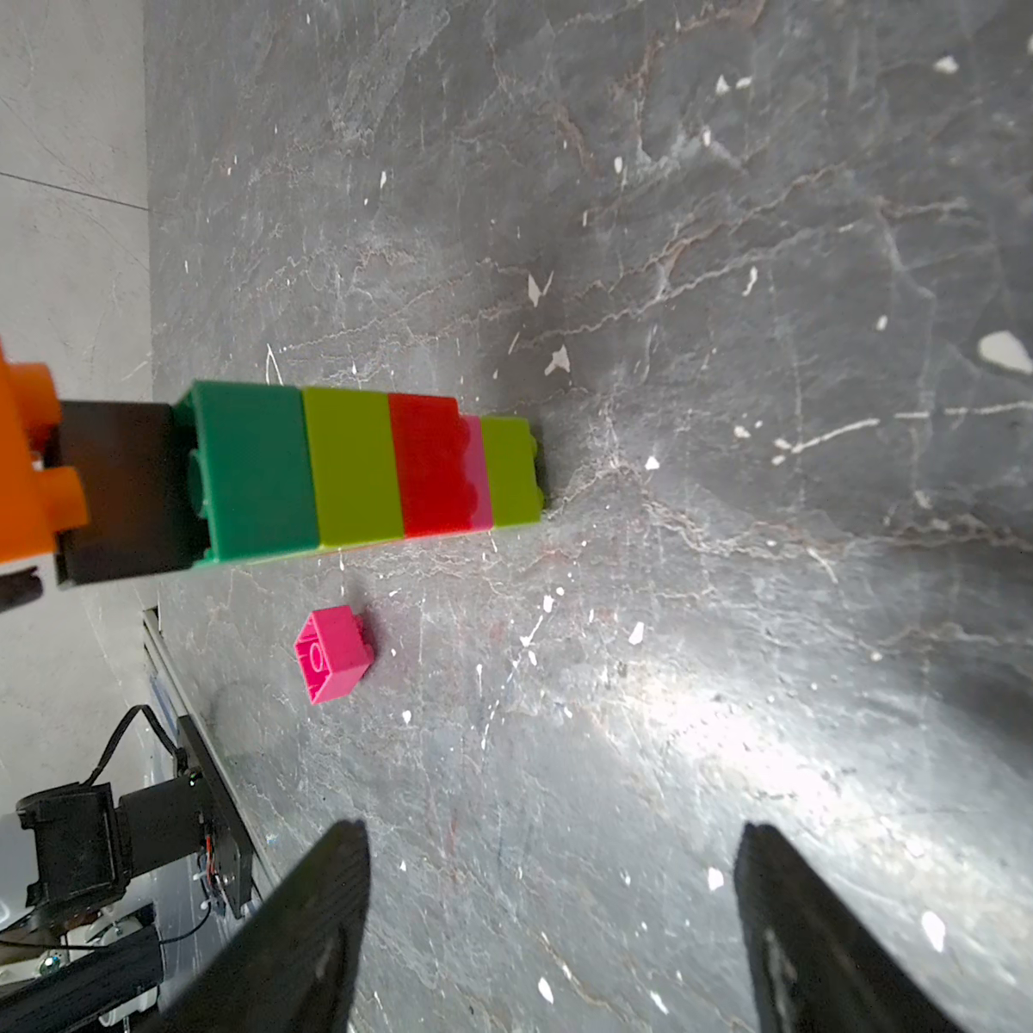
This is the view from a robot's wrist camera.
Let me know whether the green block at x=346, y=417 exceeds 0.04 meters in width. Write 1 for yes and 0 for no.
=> 0
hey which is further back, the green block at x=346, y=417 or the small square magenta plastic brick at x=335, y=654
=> the small square magenta plastic brick
